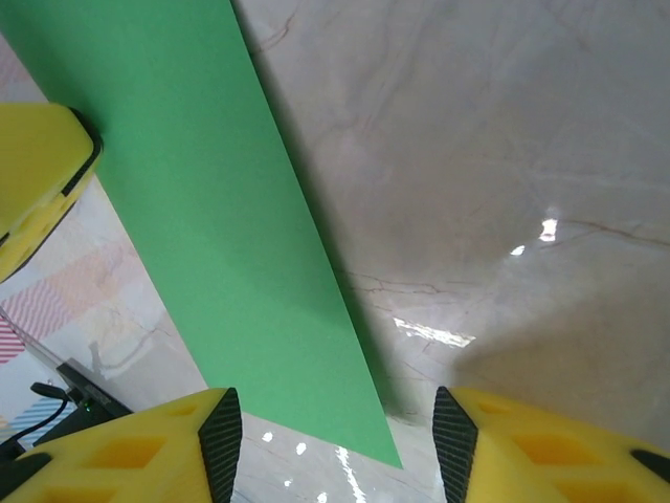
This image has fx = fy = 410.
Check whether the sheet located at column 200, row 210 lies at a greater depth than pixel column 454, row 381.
Yes

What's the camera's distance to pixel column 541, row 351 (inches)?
3.0

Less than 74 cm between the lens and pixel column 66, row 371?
Yes

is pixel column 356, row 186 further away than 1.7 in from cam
Yes

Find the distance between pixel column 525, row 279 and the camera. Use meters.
0.070

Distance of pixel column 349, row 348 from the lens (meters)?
0.111

